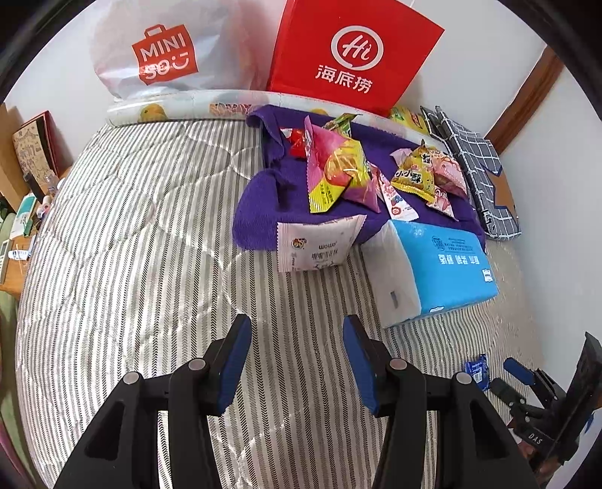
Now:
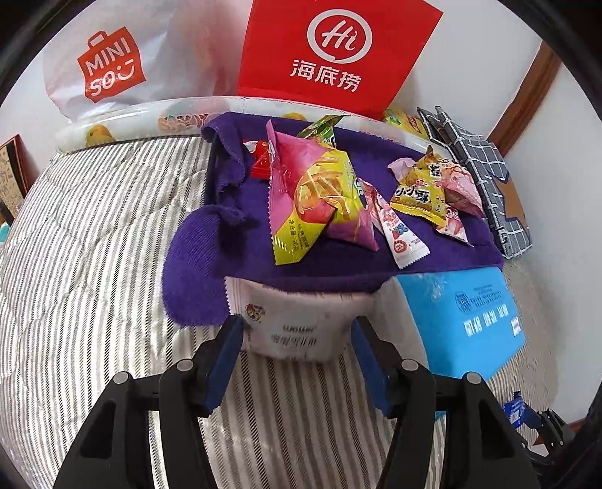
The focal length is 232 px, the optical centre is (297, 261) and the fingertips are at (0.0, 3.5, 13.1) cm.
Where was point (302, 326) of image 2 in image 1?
[329, 243]
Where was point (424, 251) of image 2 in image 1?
[415, 215]
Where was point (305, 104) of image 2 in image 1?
[325, 101]
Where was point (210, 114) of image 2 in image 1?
[253, 105]
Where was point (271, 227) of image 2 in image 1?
[308, 187]
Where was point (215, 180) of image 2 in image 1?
[266, 154]
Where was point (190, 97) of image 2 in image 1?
[236, 90]
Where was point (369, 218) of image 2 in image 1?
[374, 188]
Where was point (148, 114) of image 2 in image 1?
[201, 100]
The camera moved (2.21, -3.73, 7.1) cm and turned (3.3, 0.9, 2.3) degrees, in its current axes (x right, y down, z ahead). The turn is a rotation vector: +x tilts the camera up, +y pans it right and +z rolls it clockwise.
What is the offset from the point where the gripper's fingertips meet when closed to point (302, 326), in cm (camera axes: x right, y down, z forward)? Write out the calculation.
Same point in image 1: (329, 243)
Lens distortion: small
Corrected for the turn = (329, 243) rotated by (-3.3, -0.9, -2.3) degrees = (325, 255)
Shift in y = 255 − 326 = -71 px
Pixels from centre = 255 − 261 = -6 px
Depth = (focal length × move down − pixels from centre × move ahead) ÷ shift = (232 × (-3.73) − (-6) × 7.1) ÷ (-71) = (-865.36 − (-42.6)) ÷ (-71) = -822.76 ÷ (-71) = 11.6 cm
Right of the camera = (x − centre x) × depth ÷ focal length = (302 − 297) × 11.6 ÷ 232 = 0.2 cm
Down from the camera = (y − centre y) × depth ÷ focal length = (326 − 261) × 11.6 ÷ 232 = 3.2 cm
From the fingertips = (right, down, depth) − fingertips = (0.2, 3.2, 11.6) − (0.0, 3.5, 13.1) = (0.2, -0.3, -1.5) cm
Between the fingers? yes
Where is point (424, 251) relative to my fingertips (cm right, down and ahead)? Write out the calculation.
Same point in image 1: (415, 215)
Lens distortion: too large to triangulate
Estimated depth ≈ 18.7 cm
Right of the camera ≈ 11.6 cm
Down from the camera ≈ -0.9 cm
From the fingertips = (right, down, depth) − fingertips = (11.6, -0.9, 18.7) − (0.0, 3.5, 13.1) = (11.6, -4.4, 5.6) cm
Between the fingers? no
